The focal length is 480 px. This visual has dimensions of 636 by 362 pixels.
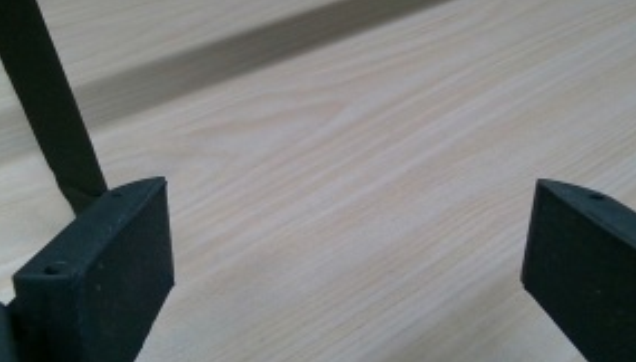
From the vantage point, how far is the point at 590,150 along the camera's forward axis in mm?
162

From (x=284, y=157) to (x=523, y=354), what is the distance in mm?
89

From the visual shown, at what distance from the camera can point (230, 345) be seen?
11.2cm

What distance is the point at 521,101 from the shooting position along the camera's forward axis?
18.2cm

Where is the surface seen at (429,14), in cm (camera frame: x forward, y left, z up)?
(23.5, -5.4, 8.0)

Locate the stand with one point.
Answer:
[30, 59]

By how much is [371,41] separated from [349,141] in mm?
71

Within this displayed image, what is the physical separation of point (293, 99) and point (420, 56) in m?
0.061

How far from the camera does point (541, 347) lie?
11.2 cm

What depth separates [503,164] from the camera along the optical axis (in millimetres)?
157

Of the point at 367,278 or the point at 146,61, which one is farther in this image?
the point at 146,61

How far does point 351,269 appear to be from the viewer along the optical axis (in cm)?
12.8

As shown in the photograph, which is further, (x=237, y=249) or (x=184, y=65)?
(x=184, y=65)

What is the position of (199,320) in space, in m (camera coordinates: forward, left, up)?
(0.116, 0.029, -0.034)

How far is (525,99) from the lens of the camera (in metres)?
0.183

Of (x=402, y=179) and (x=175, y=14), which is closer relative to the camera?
(x=402, y=179)

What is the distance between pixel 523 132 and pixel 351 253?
0.266 feet

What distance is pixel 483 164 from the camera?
0.514 ft
